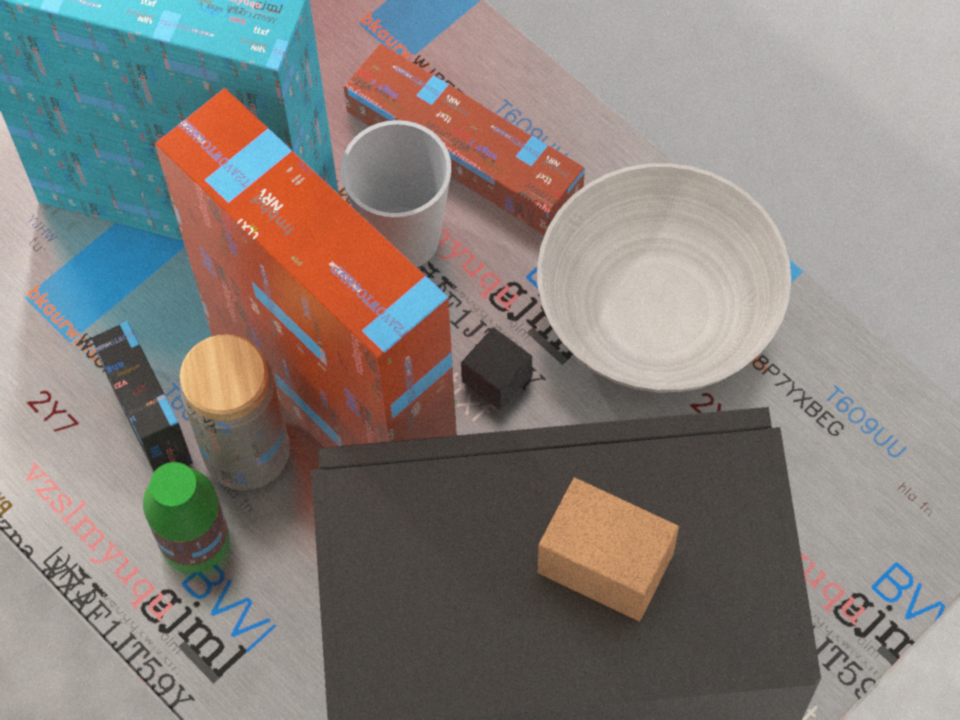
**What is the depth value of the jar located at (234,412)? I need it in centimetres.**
Relative to the camera, the jar located at (234,412) sits at a depth of 139 centimetres.

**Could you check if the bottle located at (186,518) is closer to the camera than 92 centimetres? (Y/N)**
N.

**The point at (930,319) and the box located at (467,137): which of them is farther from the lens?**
Checking the point at (930,319) against the box located at (467,137), the farther from the camera turns out to be the point at (930,319).

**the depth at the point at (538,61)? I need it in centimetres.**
The point at (538,61) is at a depth of 165 centimetres.

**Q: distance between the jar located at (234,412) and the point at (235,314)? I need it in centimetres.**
In the real scene, the jar located at (234,412) and the point at (235,314) are separated by 9 centimetres, point to point.

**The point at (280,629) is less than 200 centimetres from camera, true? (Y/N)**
Y.

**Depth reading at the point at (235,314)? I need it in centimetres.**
The image puts the point at (235,314) at a depth of 145 centimetres.

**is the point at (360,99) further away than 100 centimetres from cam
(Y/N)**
Y.

